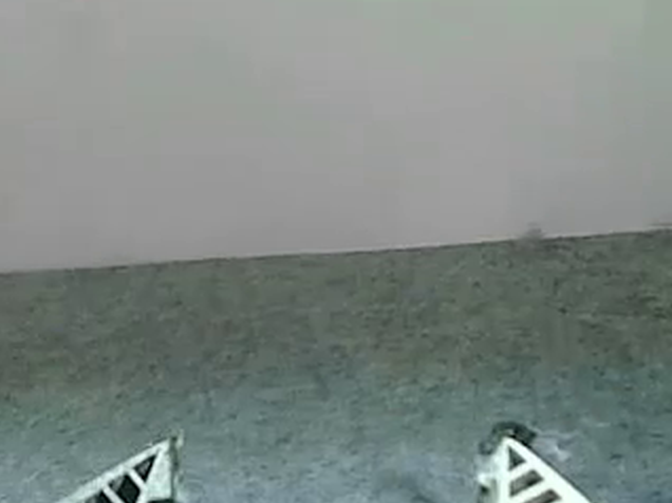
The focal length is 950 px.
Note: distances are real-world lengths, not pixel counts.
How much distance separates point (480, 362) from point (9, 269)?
311mm

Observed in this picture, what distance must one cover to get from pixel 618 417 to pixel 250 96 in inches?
9.32

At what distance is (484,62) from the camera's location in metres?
0.47

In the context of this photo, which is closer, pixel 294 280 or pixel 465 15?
pixel 465 15

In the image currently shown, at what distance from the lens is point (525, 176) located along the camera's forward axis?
0.49m

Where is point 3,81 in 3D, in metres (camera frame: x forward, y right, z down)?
(0.514, -0.182, -0.094)

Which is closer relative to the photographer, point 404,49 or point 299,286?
point 404,49

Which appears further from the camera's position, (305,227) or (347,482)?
(305,227)

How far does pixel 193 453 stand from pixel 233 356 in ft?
0.22

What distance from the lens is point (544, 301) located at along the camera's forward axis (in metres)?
0.46

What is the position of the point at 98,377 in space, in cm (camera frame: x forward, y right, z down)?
(46.8, -11.9, 6.3)

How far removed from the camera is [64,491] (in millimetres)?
399

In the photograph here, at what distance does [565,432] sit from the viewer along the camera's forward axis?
0.39 meters

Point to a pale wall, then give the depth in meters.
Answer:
(267, 32), 0.478 meters

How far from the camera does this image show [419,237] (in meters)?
0.52

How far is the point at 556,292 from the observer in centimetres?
46.6

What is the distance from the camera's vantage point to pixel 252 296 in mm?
509

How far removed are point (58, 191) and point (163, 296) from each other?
0.09m
